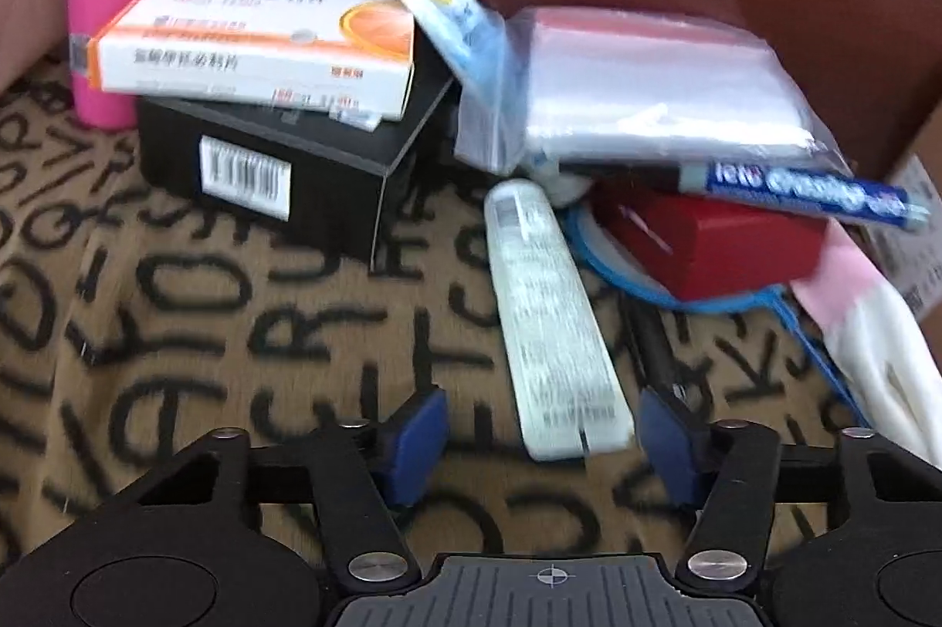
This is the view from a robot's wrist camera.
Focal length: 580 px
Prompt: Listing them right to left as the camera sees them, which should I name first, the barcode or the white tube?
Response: the white tube

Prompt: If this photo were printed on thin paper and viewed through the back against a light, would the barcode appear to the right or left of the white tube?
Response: right

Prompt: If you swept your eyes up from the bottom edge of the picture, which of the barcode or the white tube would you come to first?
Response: the white tube

